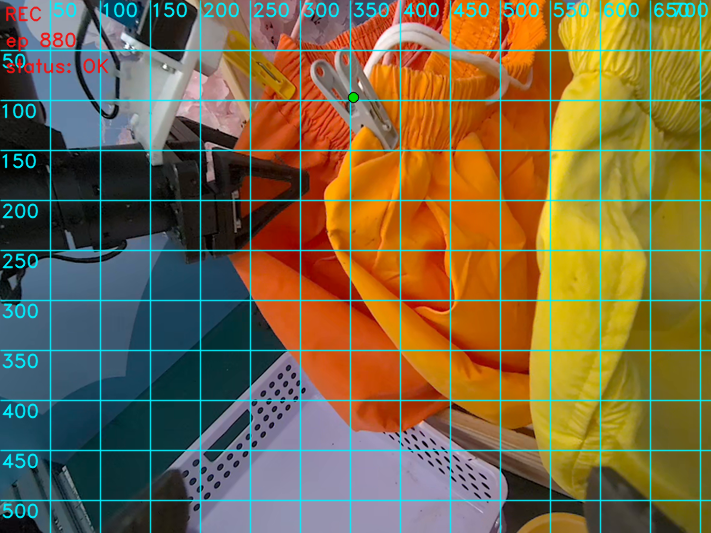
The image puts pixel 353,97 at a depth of 21.5 cm.
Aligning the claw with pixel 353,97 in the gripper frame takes 1.5 cm to the left and 6.7 cm up.
